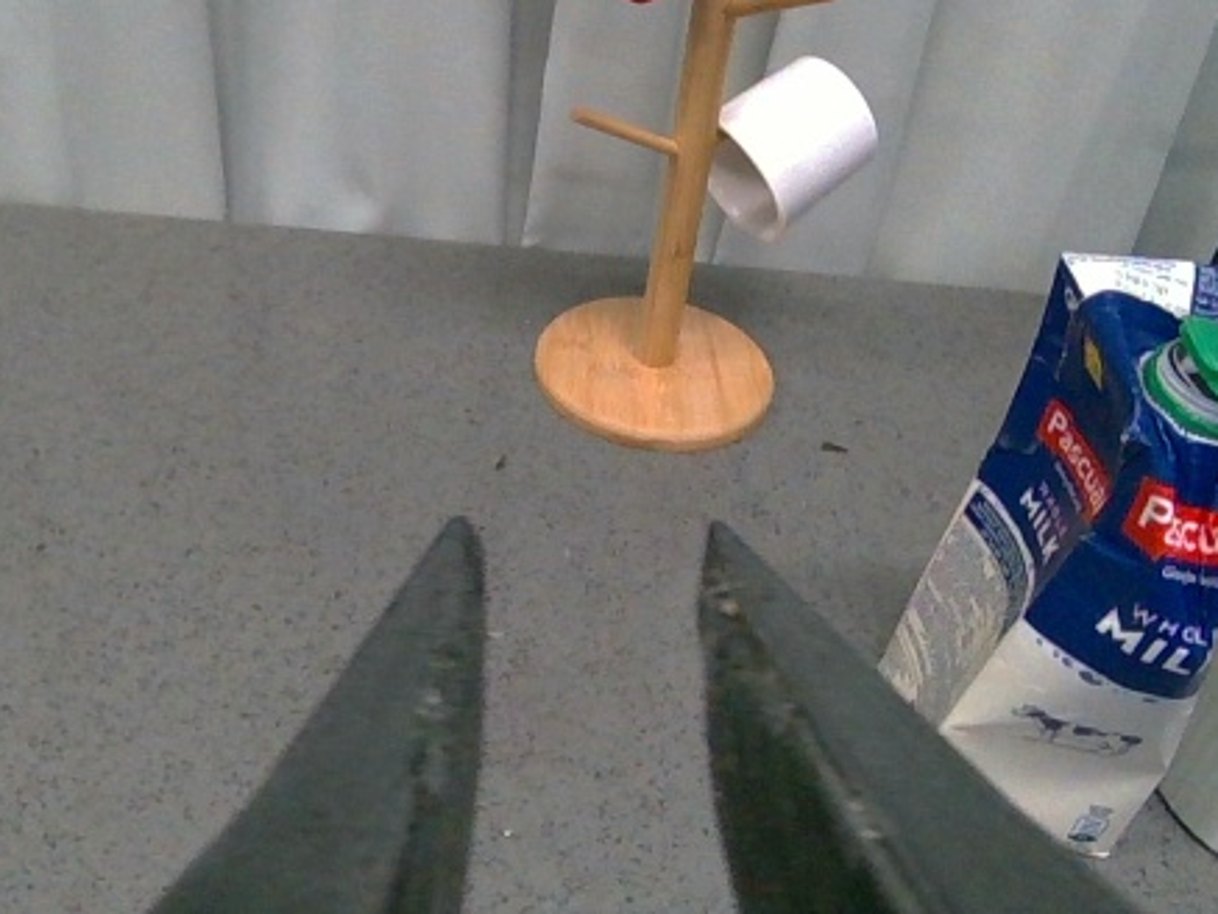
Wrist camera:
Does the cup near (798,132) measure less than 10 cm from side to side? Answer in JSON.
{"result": true}
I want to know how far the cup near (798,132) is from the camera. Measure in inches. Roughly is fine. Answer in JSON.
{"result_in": 21}
